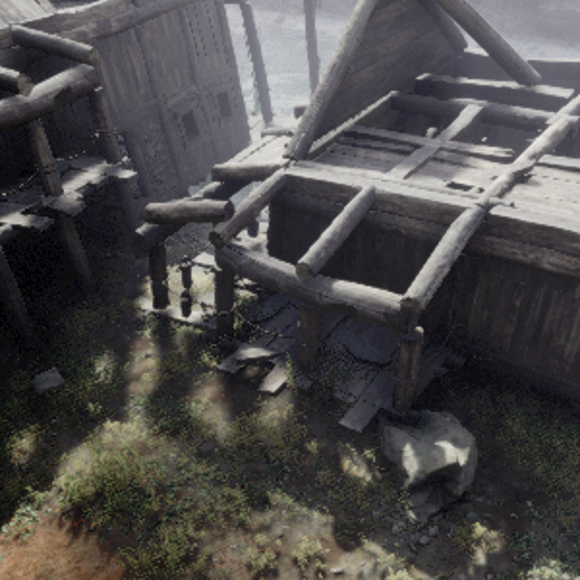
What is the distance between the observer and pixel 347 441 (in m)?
11.8

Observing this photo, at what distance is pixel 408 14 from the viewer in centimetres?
1720

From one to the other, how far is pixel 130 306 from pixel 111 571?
24.7ft

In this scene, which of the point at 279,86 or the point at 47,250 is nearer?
the point at 47,250

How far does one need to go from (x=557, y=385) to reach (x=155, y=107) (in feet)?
51.9

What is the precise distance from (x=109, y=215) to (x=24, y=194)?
4.42 metres

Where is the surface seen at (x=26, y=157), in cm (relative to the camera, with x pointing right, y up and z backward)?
(-706, 331, -1754)

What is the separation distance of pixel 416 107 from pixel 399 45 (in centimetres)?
159

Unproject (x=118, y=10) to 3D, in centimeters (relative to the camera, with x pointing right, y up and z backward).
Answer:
(-510, 795, -2042)

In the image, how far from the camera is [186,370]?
1384 cm

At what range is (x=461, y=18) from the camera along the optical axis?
16.3 meters

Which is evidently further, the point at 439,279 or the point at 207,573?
the point at 439,279

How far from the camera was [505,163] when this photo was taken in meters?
13.7

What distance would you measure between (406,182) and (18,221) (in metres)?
8.61

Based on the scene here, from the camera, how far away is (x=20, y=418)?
509 inches

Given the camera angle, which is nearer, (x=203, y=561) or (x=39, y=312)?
(x=203, y=561)

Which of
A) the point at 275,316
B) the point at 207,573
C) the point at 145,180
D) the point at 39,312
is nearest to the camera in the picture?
the point at 207,573

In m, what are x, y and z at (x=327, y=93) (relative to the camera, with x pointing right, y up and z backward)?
(0.82, 4.11, -14.83)

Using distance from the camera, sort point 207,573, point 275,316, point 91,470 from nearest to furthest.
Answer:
1. point 207,573
2. point 91,470
3. point 275,316

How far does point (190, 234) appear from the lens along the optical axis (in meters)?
21.8

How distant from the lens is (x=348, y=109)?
16.1m

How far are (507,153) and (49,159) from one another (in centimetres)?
1034

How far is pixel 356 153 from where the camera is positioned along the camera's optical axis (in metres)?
15.0
